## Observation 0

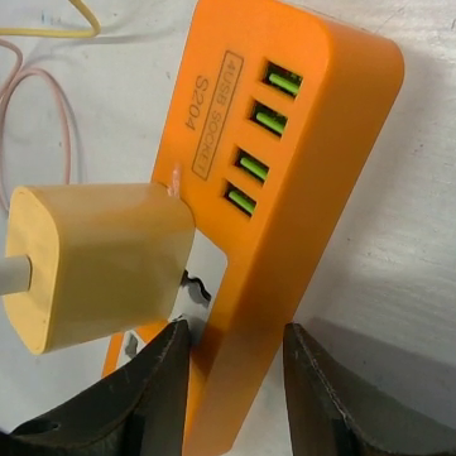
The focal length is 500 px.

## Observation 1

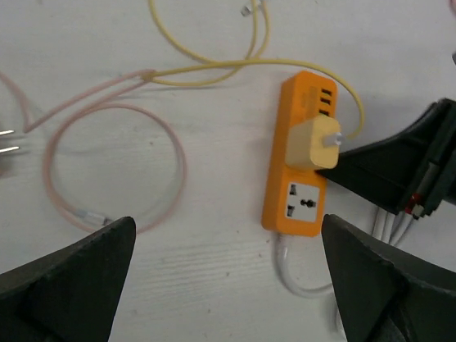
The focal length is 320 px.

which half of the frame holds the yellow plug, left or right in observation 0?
left
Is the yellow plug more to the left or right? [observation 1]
right
